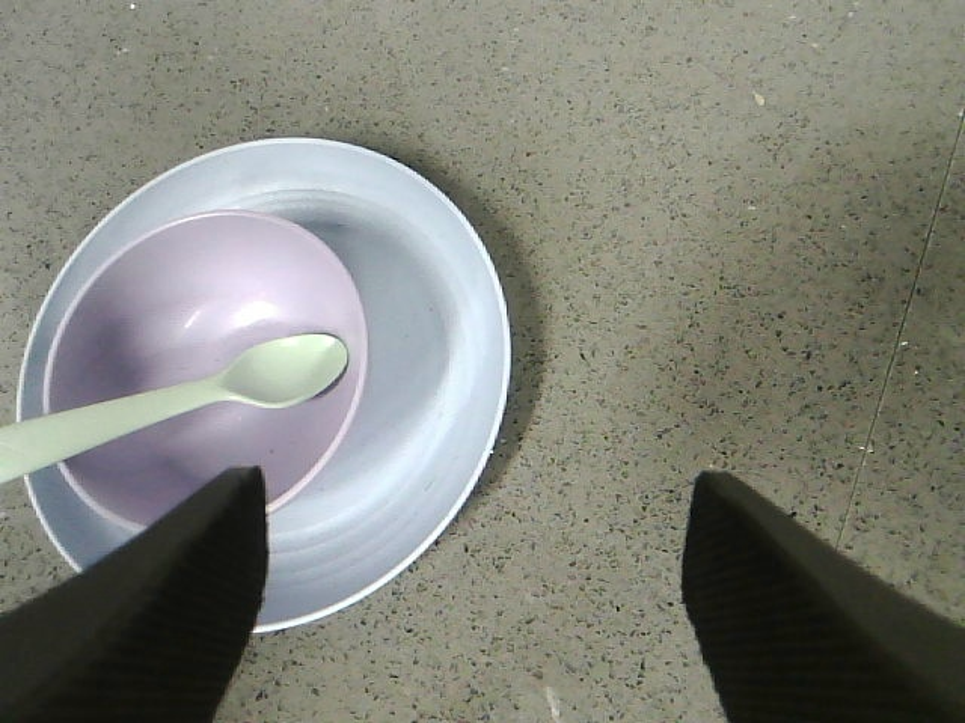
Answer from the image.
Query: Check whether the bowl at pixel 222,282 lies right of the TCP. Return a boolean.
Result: false
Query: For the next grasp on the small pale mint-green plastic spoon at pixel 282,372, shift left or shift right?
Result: Easy: left.
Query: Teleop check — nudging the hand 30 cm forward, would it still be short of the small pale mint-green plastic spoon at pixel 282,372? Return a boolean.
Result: false
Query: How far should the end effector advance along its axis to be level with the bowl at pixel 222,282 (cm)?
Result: Looks like 23.2 cm.
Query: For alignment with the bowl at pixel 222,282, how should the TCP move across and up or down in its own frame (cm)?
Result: To center the bowl at pixel 222,282 on the tool axis, the gripper moves 12.0 cm left and 3.2 cm down.
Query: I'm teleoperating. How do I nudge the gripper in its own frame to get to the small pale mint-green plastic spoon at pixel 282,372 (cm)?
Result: It's 8.8 cm left, 6.4 cm down and 20.1 cm forward in the gripper's frame.
